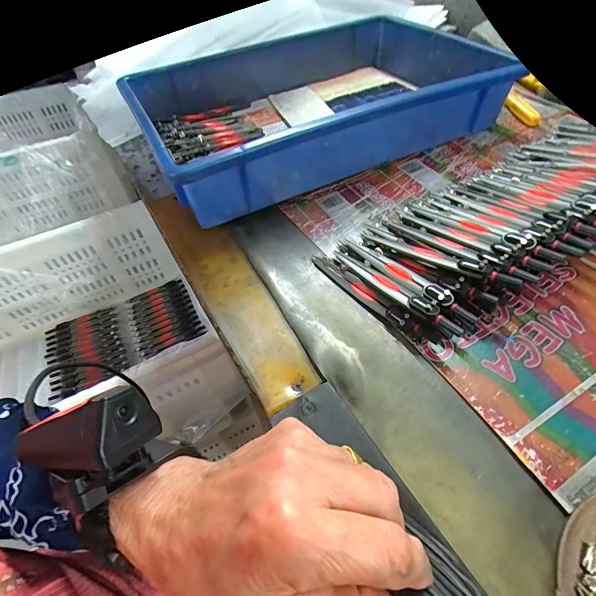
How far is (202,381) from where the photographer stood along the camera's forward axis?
0.48m

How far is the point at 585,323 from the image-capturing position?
25.5cm

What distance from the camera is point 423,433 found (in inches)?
8.47

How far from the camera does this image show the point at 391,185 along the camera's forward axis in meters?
0.38

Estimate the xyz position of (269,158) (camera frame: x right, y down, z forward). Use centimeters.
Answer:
(-2.6, -12.7, 31.0)

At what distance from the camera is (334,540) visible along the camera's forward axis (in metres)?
0.12

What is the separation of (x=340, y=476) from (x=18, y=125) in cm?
101.6

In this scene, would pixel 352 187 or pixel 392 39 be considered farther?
pixel 392 39

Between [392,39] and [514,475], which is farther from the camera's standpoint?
[392,39]

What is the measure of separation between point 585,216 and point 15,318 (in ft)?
2.69

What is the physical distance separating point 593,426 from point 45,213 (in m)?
0.93

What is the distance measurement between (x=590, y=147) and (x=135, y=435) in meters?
0.47

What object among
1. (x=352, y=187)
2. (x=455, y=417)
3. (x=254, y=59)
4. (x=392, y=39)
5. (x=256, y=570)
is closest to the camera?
(x=256, y=570)

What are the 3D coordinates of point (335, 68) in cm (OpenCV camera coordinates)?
(6.3, -38.9, 57.7)

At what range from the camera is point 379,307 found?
26.9 centimetres

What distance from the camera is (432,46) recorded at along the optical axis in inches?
18.80

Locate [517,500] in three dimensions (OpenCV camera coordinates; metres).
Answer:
(0.122, 0.113, 0.189)

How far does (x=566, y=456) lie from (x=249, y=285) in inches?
9.72

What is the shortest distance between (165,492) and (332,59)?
25.24 inches

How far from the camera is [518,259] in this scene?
25.0cm

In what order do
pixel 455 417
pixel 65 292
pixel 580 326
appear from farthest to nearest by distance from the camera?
1. pixel 65 292
2. pixel 580 326
3. pixel 455 417

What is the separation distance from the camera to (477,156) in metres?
0.41

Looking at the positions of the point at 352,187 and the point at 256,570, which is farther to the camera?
the point at 352,187
